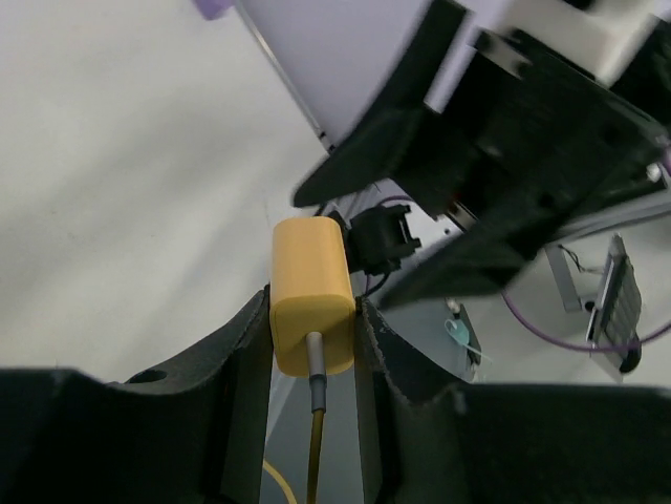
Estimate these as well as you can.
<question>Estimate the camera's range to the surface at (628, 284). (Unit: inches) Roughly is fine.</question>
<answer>Roughly 26 in.</answer>
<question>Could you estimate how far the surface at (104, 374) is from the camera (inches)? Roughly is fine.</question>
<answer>It's 13 in away.</answer>
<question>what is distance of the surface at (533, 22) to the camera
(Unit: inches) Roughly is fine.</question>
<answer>The camera is 7 in from the surface at (533, 22).</answer>
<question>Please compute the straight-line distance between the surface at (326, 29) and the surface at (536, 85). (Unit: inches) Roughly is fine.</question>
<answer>Roughly 24 in in a straight line.</answer>
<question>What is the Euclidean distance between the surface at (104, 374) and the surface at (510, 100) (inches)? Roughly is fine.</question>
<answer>~14 in</answer>
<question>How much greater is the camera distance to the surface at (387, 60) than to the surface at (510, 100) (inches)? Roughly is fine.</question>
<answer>About 20 in further away.</answer>
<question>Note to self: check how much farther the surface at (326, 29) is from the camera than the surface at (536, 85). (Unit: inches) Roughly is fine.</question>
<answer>That's about 21 in.</answer>
